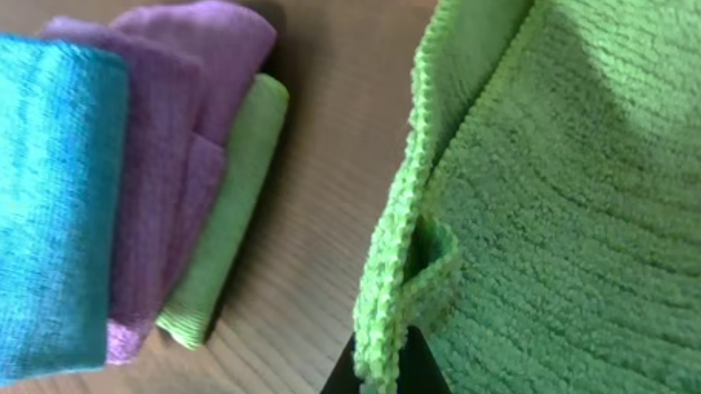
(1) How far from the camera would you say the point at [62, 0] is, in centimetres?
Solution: ~39.1 cm
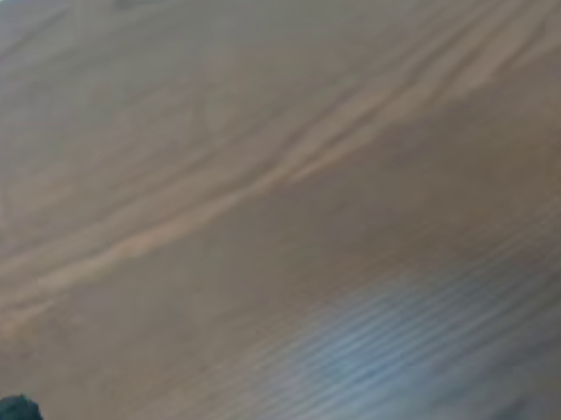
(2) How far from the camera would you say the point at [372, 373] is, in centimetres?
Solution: ~34.9 cm
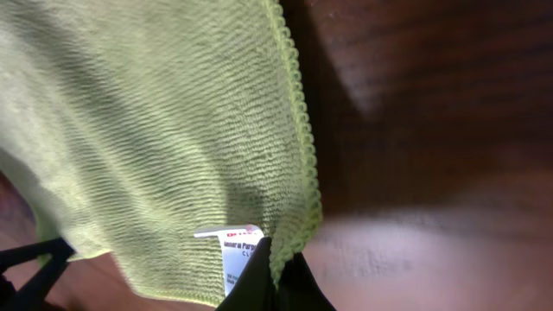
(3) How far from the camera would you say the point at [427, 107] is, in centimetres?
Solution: ~6.7 cm
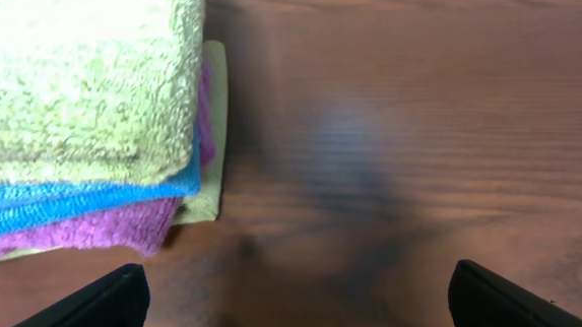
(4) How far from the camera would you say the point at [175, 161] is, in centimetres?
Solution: ~9.8 cm
